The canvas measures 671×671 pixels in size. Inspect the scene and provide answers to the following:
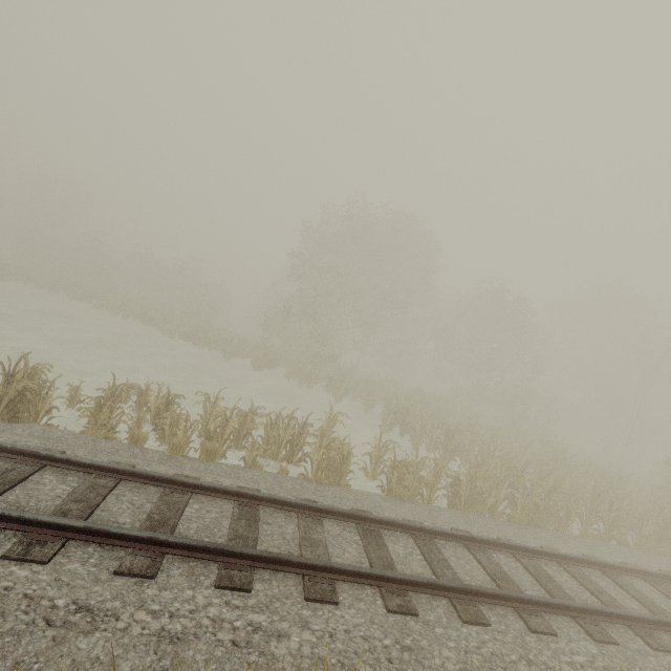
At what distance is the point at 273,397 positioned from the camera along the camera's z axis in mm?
18094

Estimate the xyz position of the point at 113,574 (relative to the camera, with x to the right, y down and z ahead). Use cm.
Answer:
(-272, 292, 411)

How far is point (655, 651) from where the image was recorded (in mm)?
5652

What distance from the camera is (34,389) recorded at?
7766mm

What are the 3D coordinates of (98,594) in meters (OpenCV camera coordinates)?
(-2.72, 2.97, 3.84)

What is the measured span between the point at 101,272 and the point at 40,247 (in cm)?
664

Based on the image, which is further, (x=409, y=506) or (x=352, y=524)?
(x=409, y=506)

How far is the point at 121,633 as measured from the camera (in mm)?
3621

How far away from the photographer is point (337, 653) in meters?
4.10

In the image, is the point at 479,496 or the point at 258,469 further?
the point at 479,496

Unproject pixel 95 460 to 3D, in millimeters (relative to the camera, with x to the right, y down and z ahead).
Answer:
(-4198, 2195, 5879)

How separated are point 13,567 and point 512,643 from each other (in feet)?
21.8

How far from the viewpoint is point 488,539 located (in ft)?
23.8

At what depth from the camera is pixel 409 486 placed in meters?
9.25

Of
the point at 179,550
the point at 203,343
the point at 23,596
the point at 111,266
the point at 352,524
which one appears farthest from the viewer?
the point at 111,266

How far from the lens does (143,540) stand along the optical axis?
15.0ft

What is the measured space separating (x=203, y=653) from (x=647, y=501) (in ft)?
56.5

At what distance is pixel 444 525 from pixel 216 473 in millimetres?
5321

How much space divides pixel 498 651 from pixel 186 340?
25040 mm

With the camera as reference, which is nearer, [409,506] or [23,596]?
[23,596]

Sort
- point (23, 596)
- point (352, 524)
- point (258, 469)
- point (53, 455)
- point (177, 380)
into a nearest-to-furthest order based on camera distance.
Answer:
point (23, 596) < point (53, 455) < point (352, 524) < point (258, 469) < point (177, 380)

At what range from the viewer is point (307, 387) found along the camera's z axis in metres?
22.0
